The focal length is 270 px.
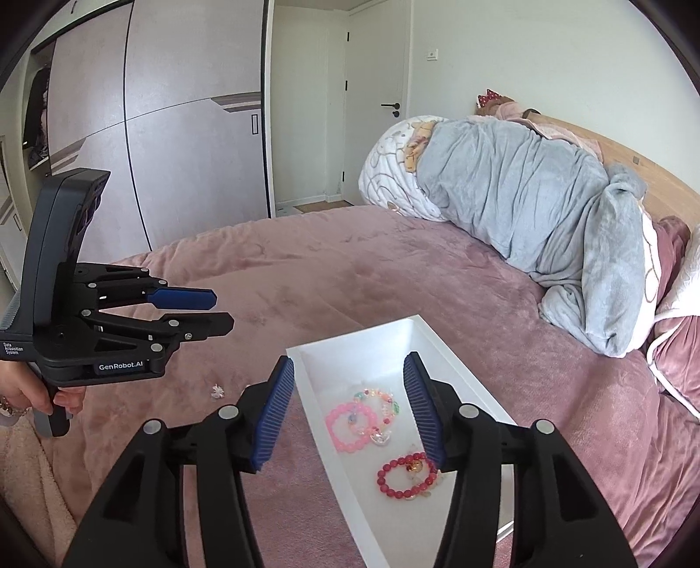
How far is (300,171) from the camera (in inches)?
92.22

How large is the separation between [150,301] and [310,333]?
32.0cm

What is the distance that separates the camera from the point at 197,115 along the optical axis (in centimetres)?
118.9

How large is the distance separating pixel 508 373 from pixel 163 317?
1.508 feet

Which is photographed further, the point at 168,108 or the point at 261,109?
the point at 261,109

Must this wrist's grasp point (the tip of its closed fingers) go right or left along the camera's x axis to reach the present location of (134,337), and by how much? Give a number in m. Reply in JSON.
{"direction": "left", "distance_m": 0.125}

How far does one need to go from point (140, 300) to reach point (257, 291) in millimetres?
371

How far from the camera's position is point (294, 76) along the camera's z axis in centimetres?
174.1

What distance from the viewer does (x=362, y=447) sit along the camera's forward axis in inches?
11.56

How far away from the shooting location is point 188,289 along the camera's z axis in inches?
7.38

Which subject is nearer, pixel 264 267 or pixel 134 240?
pixel 264 267

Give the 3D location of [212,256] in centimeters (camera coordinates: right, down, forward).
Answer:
(-33.5, -8.4, 59.2)

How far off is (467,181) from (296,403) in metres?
0.721

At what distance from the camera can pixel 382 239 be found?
744mm

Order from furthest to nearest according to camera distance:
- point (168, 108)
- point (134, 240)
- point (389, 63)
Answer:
point (389, 63), point (134, 240), point (168, 108)

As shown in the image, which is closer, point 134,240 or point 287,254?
point 287,254

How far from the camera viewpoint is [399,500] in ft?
0.758

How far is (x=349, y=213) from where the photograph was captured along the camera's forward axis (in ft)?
2.771

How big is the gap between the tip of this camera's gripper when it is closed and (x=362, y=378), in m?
0.270

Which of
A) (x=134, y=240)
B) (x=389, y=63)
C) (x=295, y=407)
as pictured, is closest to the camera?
(x=295, y=407)

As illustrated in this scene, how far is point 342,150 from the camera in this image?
7.855ft

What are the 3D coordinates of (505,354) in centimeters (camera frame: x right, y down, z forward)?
(27.9, 11.3, 41.4)

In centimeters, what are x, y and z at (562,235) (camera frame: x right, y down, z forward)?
(53.1, -13.7, 50.4)

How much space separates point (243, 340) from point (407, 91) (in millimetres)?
1893

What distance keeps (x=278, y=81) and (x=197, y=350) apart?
7.550ft

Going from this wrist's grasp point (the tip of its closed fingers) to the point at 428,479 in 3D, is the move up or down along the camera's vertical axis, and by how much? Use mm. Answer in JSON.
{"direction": "down", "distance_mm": 177}

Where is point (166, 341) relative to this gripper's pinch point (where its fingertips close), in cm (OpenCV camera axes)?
(-11.0, -0.6, 0.1)
